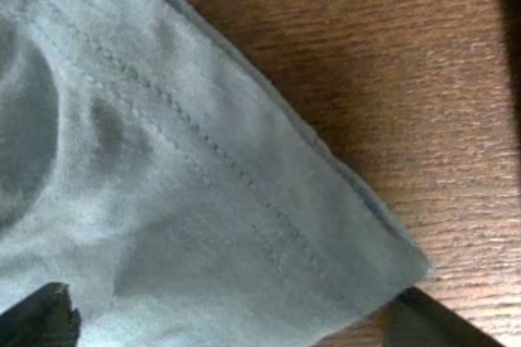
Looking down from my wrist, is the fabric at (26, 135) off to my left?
yes
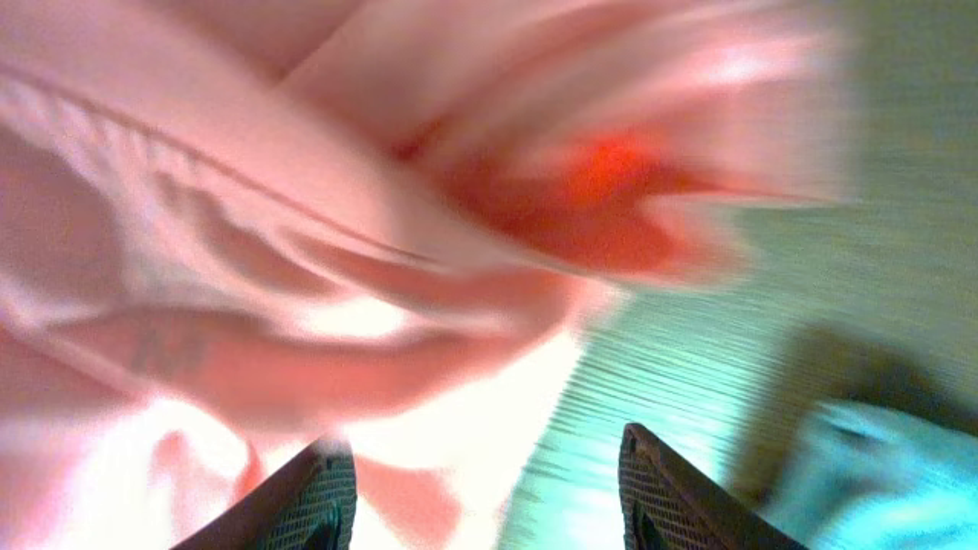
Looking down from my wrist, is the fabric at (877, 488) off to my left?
no
